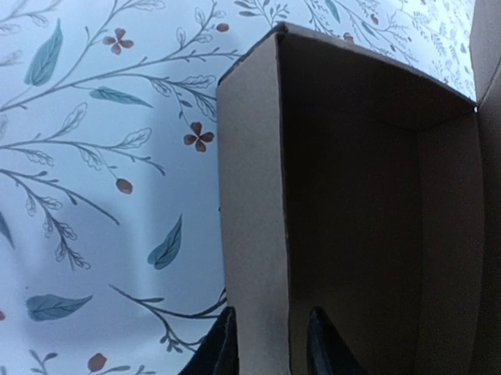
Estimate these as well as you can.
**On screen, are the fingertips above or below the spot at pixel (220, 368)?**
above

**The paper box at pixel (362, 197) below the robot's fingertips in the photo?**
no

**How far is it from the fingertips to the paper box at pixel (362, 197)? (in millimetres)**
~115 millimetres

